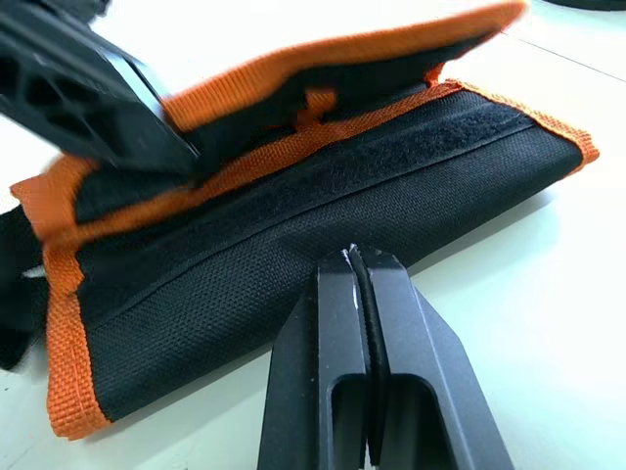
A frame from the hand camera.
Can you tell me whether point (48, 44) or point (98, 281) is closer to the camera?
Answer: point (48, 44)
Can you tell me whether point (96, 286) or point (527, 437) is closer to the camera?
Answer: point (527, 437)
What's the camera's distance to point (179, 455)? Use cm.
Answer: 8.3
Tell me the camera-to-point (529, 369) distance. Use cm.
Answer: 8.9
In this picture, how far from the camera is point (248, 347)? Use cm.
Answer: 9.8
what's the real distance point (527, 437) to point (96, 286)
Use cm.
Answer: 11.3
